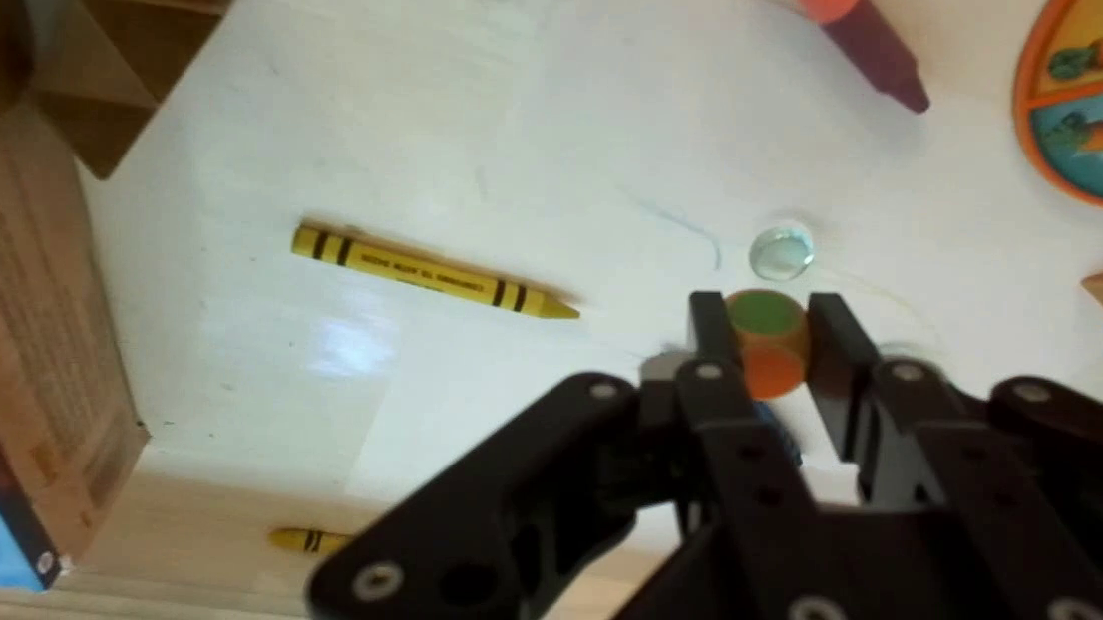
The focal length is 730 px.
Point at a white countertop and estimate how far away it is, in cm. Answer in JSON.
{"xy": [424, 123], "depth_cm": 18.2}
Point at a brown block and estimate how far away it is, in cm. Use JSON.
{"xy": [136, 42], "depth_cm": 14.7}
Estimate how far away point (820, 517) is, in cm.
8.8
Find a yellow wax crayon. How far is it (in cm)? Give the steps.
Location: (430, 272)
Endpoints: (294, 237), (580, 314)
Size in the image = √((580 − 294)² + (314 − 237)²) = 296 px
Real size ≈ 8.5 cm
Distance from the camera = focal length × real size / size in the image = 730 × 8.5 / 296 = 21.0 cm
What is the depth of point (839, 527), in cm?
9.1
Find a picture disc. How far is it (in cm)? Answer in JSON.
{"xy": [1094, 93], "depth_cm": 17.1}
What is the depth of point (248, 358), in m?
0.255
